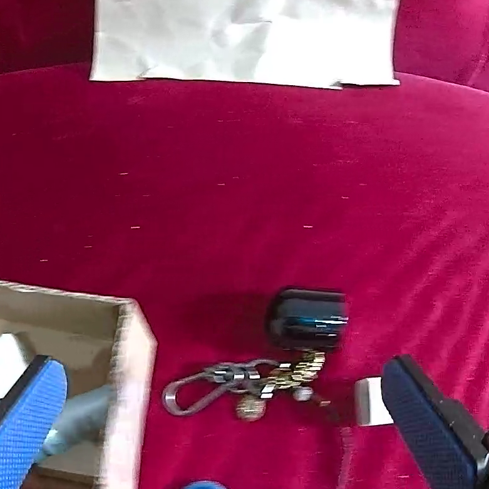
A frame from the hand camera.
Prompt: If the two vertical halves of the frame changed places, would the small white adapter at x=371, y=402 be found to the left of the centre line?
Response: yes

Prompt: Sweeping your gaze down the frame from its upper edge, which would you notice first, the small white adapter at x=371, y=402 or the black fob at x=305, y=317?
Response: the black fob

